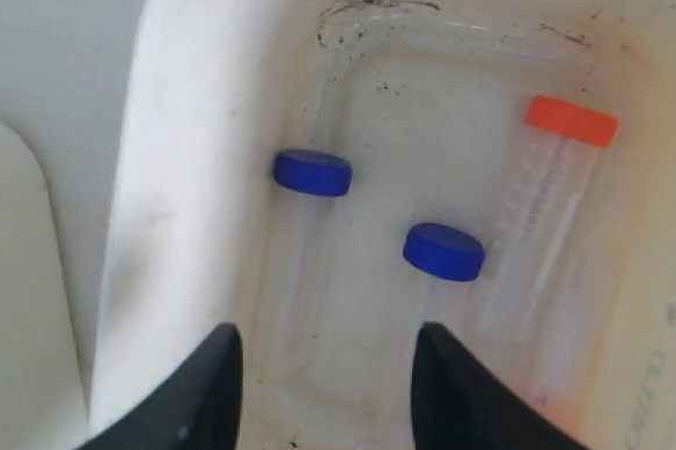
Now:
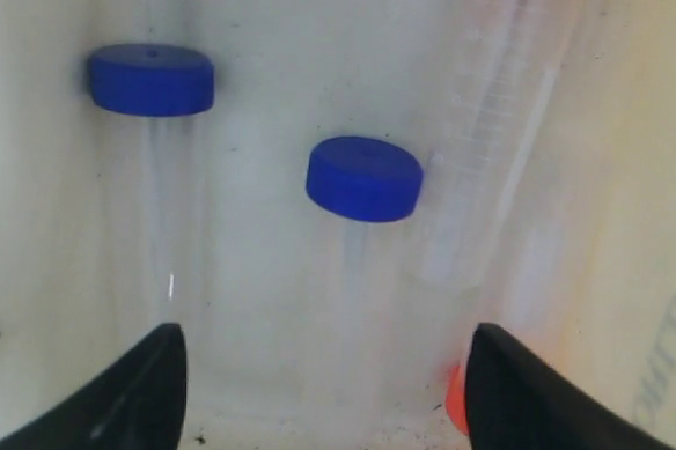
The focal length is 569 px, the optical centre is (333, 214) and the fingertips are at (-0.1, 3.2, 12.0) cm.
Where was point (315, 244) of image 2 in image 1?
[402, 296]
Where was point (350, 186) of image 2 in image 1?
[436, 251]
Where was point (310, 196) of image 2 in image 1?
[406, 257]
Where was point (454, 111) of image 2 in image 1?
[509, 213]
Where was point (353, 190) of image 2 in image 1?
[438, 254]
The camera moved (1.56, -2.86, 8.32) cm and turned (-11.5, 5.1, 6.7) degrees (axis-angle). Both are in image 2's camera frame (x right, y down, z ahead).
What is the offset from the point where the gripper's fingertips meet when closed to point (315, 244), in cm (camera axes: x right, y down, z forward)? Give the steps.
Match in image 1: (402, 296)
Lens distortion: small
Without the rotation = (402, 296) rotated by (11.5, -5.1, -6.7) degrees = (353, 176)
Shift in y = 176 - 244 = -68 px
Pixels from centre = 176 - 214 = -38 px
Depth = (focal length · move down - pixels from centre · move ahead) / shift = (569 · (-2.86) - (-38) · 8.32) / (-68) = (-1627.34 - (-316.16)) / (-68) = -1311.18 / (-68) = 19.3 cm
Right of the camera = (x - centre x) · depth / focal length = (315 - 333) · 19.3 / 569 = -0.6 cm
Down from the camera = (y - centre y) · depth / focal length = (244 - 214) · 19.3 / 569 = 1.0 cm
From the fingertips = (right, down, depth) - fingertips = (-0.6, 1.0, 19.3) - (-0.1, 3.2, 12.0) = (-0.5, -2.2, 7.3) cm
Between the fingers? no
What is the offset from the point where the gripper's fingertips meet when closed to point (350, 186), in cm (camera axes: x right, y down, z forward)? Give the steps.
Match in image 1: (436, 251)
Lens distortion: small
Without the rotation = (436, 251) rotated by (11.5, -5.1, -6.7) degrees = (382, 127)
Shift in y = 127 - 186 = -59 px
Pixels from centre = 127 - 214 = -87 px
Depth = (focal length · move down - pixels from centre · move ahead) / shift = (569 · (-2.86) - (-87) · 8.32) / (-59) = (-1627.34 - (-723.84)) / (-59) = -903.5 / (-59) = 15.3 cm
Right of the camera = (x - centre x) · depth / focal length = (350 - 333) · 15.3 / 569 = 0.5 cm
Down from the camera = (y - centre y) · depth / focal length = (186 - 214) · 15.3 / 569 = -0.8 cm
From the fingertips = (right, down, depth) - fingertips = (0.5, -0.8, 15.3) - (-0.1, 3.2, 12.0) = (0.6, -4.0, 3.3) cm
Between the fingers? no
